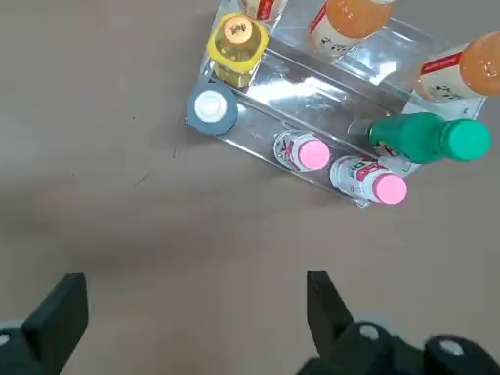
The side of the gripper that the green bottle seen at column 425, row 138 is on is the right.
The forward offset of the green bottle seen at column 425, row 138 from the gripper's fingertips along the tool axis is 28.7 cm.
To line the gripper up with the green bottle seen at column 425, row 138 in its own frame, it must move 2.6 cm up.
